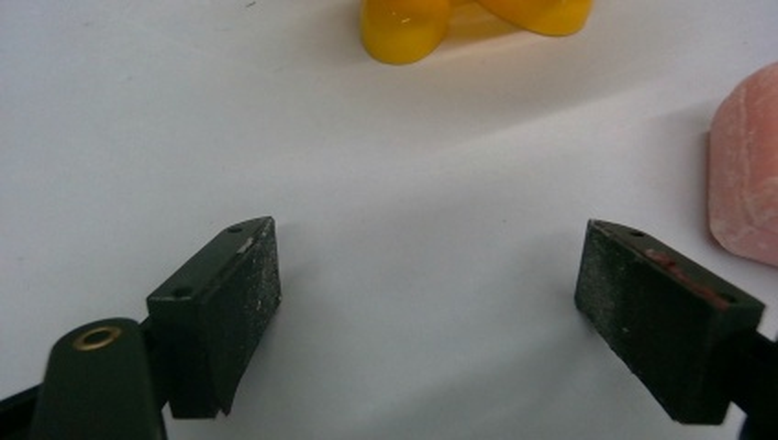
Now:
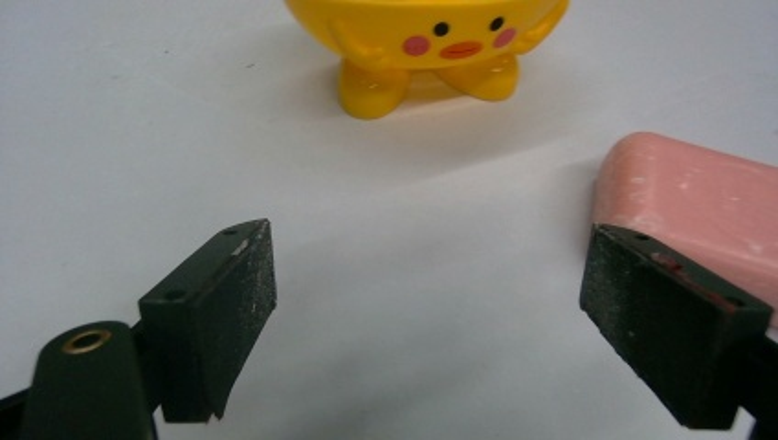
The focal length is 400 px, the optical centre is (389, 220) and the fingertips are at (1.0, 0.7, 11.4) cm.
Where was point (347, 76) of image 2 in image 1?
[372, 10]
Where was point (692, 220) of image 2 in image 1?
out of view
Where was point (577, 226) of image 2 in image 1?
[685, 194]
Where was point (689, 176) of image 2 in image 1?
out of view
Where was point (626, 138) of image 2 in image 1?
[763, 71]
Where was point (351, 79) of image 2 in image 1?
[377, 13]
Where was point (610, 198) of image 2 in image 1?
[748, 155]
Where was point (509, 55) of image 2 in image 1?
out of view
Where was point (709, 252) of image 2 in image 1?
out of view
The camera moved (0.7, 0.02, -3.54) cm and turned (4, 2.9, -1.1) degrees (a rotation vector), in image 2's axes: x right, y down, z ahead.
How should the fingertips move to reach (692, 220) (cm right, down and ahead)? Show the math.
Same point in image 1: out of view, so can't triangulate
Depth by eye: about 12.4 cm
Right of the camera = (x - centre x) * depth / focal length = (692 - 389) * 12.4 / 400 = 9.4 cm
Down from the camera = (y - centre y) * depth / focal length = (220 - 220) * 12.4 / 400 = 0.0 cm
From the fingertips = (right, down, depth) - fingertips = (9.4, 0.0, 12.4) - (1.0, 0.7, 11.4) = (8.4, -0.7, 1.0) cm
Between the fingers? no
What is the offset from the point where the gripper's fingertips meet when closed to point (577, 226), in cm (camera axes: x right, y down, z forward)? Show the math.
Same point in image 1: (685, 194)
Lens distortion: small
Without the rotation = (685, 194) rotated by (-4, -2.9, 1.1) degrees = (655, 228)
Parallax in x = 655 - 577 = 78 px
Pixels from centre = 655 - 389 = 266 px
Depth = (focal length * move right - pixels from centre * move ahead) / parallax = (400 * 0.7 - 266 * (-3.54)) / 78 = (280 - (-941.64)) / 78 = 1221.64 / 78 = 15.7 cm
Right of the camera = (x - centre x) * depth / focal length = (577 - 389) * 15.7 / 400 = 7.4 cm
Down from the camera = (y - centre y) * depth / focal length = (226 - 220) * 15.7 / 400 = 0.2 cm
From the fingertips = (right, down, depth) - fingertips = (7.4, 0.2, 15.7) - (1.0, 0.7, 11.4) = (6.4, -0.5, 4.3) cm
Between the fingers? no
